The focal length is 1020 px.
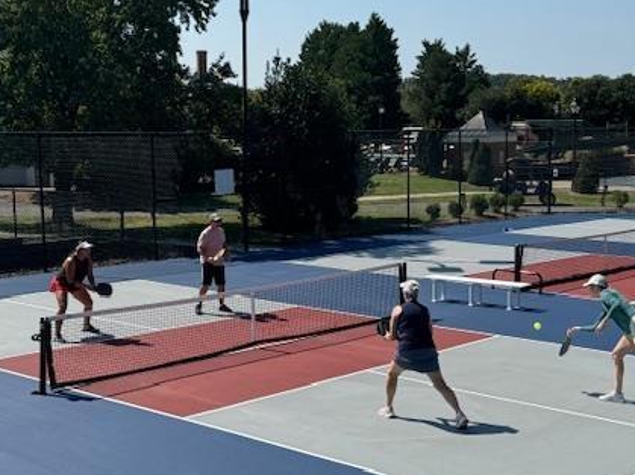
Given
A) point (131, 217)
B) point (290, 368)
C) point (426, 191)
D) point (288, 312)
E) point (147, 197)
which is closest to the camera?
point (290, 368)

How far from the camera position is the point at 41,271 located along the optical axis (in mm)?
26502

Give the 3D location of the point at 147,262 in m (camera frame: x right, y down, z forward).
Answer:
(-4.64, 0.68, 28.25)

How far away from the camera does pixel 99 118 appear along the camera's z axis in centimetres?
3354

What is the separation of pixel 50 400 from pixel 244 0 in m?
16.4

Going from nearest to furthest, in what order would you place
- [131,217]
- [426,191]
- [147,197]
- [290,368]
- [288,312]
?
[290,368]
[288,312]
[147,197]
[131,217]
[426,191]

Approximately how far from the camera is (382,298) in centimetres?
2188

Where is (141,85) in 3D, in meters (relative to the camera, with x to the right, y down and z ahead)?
(-5.98, -5.18, 35.12)

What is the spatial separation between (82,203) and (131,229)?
6.68ft

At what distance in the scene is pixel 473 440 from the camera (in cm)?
1186

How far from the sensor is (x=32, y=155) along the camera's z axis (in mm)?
32058

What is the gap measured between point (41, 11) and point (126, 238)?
7.99m

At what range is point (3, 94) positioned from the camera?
33.0 meters

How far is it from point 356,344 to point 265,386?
3.13 m

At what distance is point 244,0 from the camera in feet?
91.5

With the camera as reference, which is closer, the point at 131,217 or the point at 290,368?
the point at 290,368

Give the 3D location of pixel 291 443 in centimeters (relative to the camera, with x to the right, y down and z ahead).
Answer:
(-30, 239, 1187)

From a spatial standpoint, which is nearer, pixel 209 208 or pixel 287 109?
pixel 287 109

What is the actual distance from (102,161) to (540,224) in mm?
16120

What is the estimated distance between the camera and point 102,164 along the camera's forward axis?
31499mm

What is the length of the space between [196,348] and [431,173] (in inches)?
1859

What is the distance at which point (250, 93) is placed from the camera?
34153 mm

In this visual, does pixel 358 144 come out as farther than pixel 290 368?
Yes
